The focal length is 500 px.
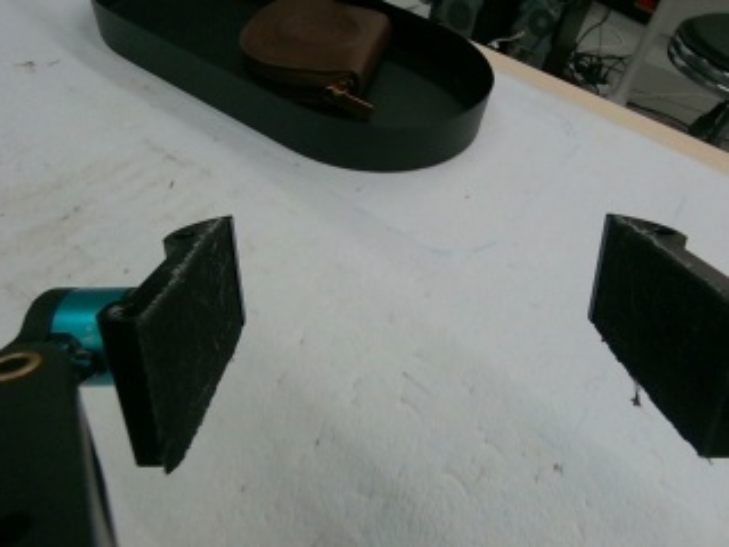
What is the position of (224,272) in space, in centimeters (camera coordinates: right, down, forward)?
(-2.9, 0.0, 10.4)

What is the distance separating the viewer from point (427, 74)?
351 mm

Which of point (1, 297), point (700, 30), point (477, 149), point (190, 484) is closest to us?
point (190, 484)

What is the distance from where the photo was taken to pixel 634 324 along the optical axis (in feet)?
0.318

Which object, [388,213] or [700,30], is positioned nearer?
[388,213]

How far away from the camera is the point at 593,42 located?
1954mm

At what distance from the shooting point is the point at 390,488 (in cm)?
16.2

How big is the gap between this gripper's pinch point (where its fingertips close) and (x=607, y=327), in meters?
0.043

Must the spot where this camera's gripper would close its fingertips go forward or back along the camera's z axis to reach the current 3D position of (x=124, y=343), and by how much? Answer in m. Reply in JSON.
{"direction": "back", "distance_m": 0.040}

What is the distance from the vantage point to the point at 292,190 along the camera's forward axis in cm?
25.8

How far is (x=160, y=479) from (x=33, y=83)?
264mm

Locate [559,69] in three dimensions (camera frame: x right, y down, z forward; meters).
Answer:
(0.686, -0.718, 1.716)

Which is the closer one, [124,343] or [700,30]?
[124,343]

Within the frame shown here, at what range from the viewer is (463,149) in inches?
11.54

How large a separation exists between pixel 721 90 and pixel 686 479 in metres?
0.855

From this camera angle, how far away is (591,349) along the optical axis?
0.208 m

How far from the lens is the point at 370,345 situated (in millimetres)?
199

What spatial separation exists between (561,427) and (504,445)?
25 mm

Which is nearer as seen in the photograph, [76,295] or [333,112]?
[76,295]

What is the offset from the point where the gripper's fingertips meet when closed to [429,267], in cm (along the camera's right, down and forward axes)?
(1.9, -0.9, 11.8)

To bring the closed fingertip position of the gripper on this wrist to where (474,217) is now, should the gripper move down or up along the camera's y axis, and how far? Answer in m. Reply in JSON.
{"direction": "up", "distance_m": 0.036}

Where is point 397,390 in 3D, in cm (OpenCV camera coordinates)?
(1.3, 4.4, 18.6)

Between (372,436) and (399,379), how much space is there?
0.025m

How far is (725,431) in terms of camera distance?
0.077 m

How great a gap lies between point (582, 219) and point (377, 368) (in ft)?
0.495

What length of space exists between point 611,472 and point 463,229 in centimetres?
12.8

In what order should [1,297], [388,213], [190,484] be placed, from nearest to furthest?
[190,484] < [1,297] < [388,213]
